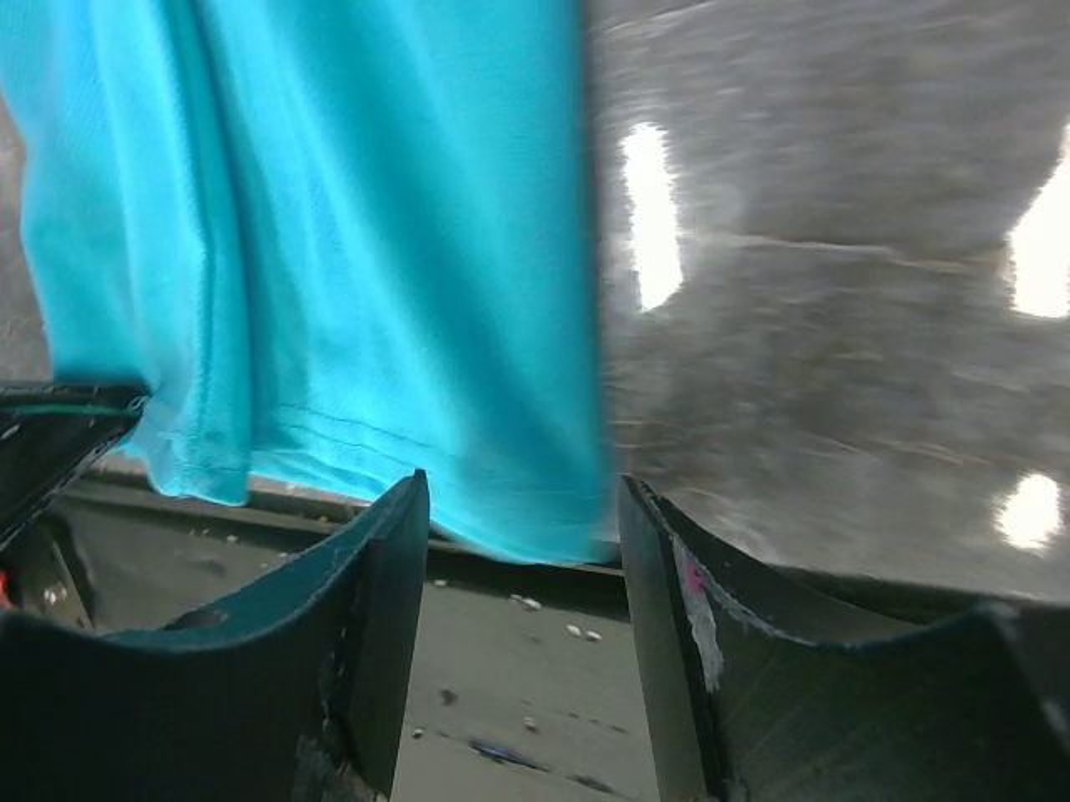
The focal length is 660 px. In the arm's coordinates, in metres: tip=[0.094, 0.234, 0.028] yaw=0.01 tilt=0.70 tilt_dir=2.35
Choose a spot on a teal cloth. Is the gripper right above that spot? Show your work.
Teal cloth: at (306, 216)
Where the gripper would land: (551, 470)
Gap right in the image ≈ -0.071 m
Gap up in the image ≈ 0.057 m
Image right, in the arm's axes = (cos(yaw), sin(yaw)) = (cos(0.01), sin(0.01)) = (1.000, 0.010)
Image up, in the arm's axes = (-sin(yaw), cos(yaw)) = (-0.010, 1.000)
Move = gap right × image right + gap up × image up = -0.071 × (1.000, 0.010) + 0.057 × (-0.010, 1.000) = (-0.072, 0.056) m
Target = tip + move = (0.094, 0.234) + (-0.072, 0.056) = (0.022, 0.290) m
Length of the move = √((-0.072)² + 0.056²) = 0.091 m
Lined up (within 0.02 m)? 0.091 ≥ 0.02, so no
